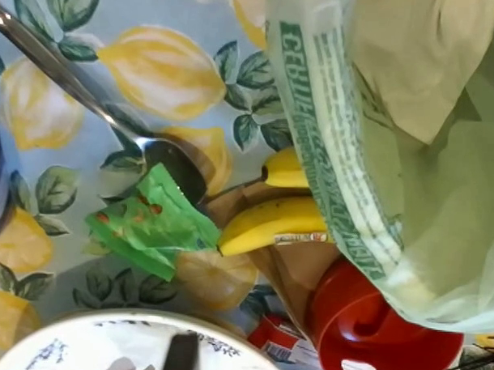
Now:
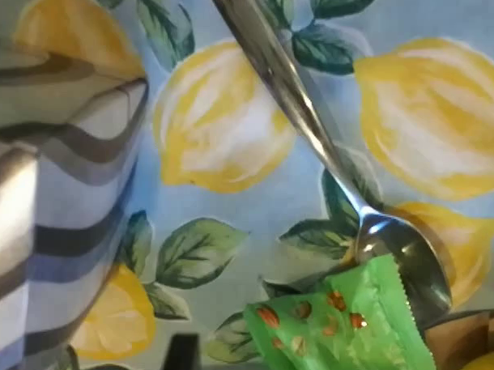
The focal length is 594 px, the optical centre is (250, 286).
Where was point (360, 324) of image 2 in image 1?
[159, 210]
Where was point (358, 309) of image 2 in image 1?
[154, 201]
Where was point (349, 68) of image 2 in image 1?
[95, 56]
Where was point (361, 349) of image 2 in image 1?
[164, 225]
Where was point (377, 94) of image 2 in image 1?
[117, 68]
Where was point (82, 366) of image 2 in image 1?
[18, 278]
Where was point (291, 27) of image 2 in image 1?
[54, 40]
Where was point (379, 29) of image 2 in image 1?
[102, 30]
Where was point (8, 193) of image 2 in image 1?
out of view
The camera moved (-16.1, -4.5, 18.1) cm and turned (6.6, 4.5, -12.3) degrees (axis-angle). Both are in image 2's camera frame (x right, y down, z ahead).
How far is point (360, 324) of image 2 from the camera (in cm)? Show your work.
Same point in image 1: (159, 210)
Lens distortion: small
With the camera's turn undone = (159, 210) rotated by (-6.6, -4.5, 12.3) degrees = (123, 255)
Shift in x = 123 - 360 = -237 px
Pixels from centre = 123 - 250 = -127 px
Depth = (focal length * move right - pixels from centre * move ahead) / shift = (594 * (-16.1) - (-127) * 18.1) / (-237) = (-9563.4 - (-2298.7)) / (-237) = -7264.7 / (-237) = 30.7 cm
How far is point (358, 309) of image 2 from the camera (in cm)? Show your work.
Same point in image 1: (154, 201)
Lens distortion: small
With the camera's turn undone = (154, 201) rotated by (-6.6, -4.5, 12.3) degrees = (120, 245)
Shift in x = 120 - 358 = -238 px
Pixels from centre = 120 - 250 = -130 px
Depth = (focal length * move right - pixels from centre * move ahead) / shift = (594 * (-16.1) - (-130) * 18.1) / (-238) = (-9563.4 - (-2353)) / (-238) = -7210.4 / (-238) = 30.3 cm
